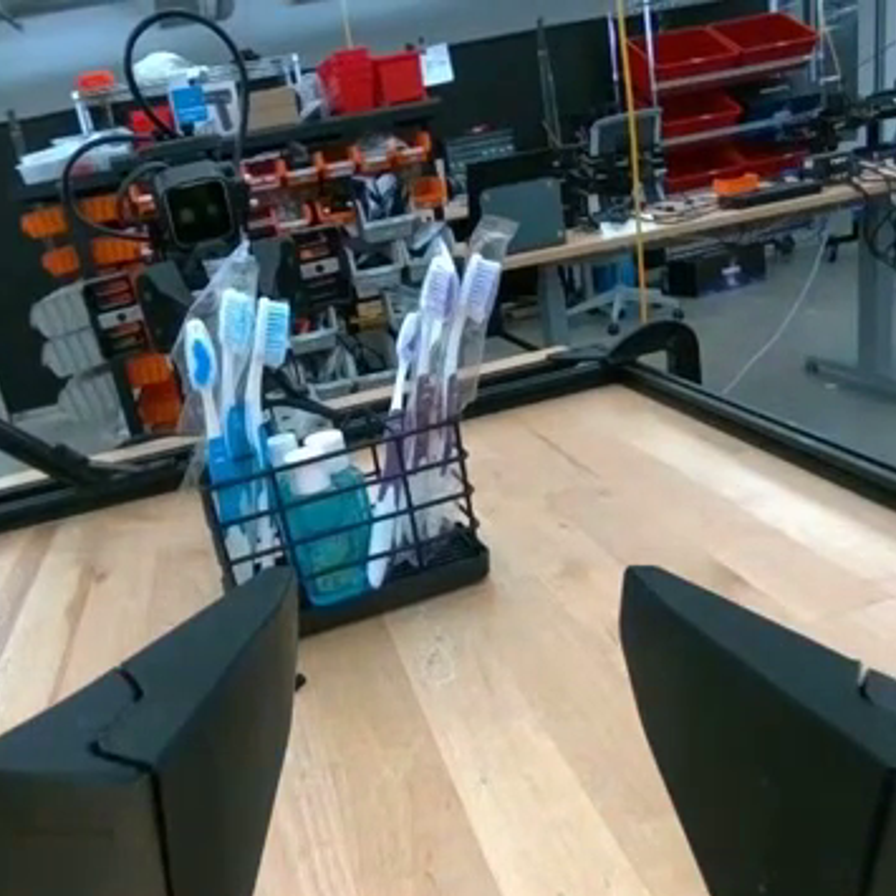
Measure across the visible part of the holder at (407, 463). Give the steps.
True span ~ 15.1 cm
Opposite edges: (220, 564), (472, 488)
Span in pixels = sqrt((472 - 220)**2 + (564 - 488)**2) = 263 px
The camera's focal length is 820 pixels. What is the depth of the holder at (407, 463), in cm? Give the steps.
Distance from the camera = focal length * true span / span in pixels = 820 * 15.1 / 263 = 47.1 cm
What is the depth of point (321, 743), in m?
0.37
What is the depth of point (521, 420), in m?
0.75
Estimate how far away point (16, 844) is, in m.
0.04
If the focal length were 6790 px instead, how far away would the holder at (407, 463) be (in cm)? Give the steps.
Distance from the camera = focal length * true span / span in pixels = 6790 * 15.1 / 263 = 389.8 cm
